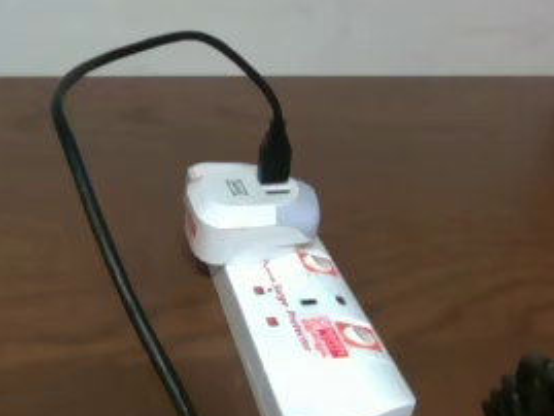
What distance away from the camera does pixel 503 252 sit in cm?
45.1

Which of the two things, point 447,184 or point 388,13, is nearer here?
point 447,184

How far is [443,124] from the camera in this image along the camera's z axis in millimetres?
611

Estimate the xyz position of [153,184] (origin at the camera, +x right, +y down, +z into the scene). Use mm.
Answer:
(-85, -16, 449)

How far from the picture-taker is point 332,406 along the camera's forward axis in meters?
0.288

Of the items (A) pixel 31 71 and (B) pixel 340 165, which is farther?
(A) pixel 31 71

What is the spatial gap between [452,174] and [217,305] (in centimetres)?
25.1

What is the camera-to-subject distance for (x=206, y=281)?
0.370m

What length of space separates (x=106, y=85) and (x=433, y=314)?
1.139ft

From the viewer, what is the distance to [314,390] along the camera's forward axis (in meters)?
0.293

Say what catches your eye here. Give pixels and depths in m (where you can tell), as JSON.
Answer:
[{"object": "white adapter", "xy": [235, 206], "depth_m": 0.345}, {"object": "socket", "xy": [312, 338], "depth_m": 0.315}, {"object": "black cable", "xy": [116, 260]}]

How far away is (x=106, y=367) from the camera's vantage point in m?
0.307

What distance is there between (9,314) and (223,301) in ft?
0.363

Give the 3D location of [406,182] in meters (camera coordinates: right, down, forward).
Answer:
(0.091, -0.019, 0.510)

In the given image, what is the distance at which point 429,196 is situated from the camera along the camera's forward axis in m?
0.497

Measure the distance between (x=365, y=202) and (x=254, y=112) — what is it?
0.142 metres

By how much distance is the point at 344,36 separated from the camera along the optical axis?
65.6 centimetres

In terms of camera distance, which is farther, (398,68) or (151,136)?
(398,68)
